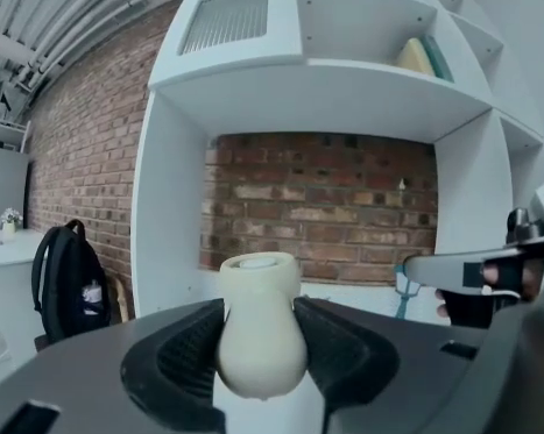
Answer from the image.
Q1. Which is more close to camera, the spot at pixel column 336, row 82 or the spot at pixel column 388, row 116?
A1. spot at pixel column 336, row 82

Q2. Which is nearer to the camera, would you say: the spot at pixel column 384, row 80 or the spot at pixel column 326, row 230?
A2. spot at pixel column 384, row 80

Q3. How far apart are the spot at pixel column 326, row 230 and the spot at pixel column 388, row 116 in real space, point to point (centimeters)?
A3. 35.8

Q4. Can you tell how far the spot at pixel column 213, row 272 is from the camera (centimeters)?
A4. 50.6

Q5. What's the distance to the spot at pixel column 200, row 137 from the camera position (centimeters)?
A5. 46.5

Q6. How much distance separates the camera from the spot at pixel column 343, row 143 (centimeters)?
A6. 53.0

